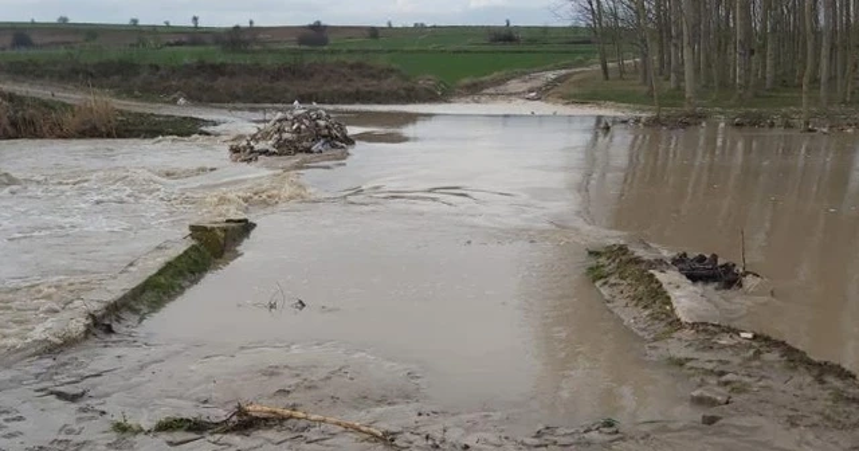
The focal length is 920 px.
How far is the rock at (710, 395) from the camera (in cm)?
620.9
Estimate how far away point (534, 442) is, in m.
5.590
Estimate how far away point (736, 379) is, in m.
6.494
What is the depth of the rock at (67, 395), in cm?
671.5
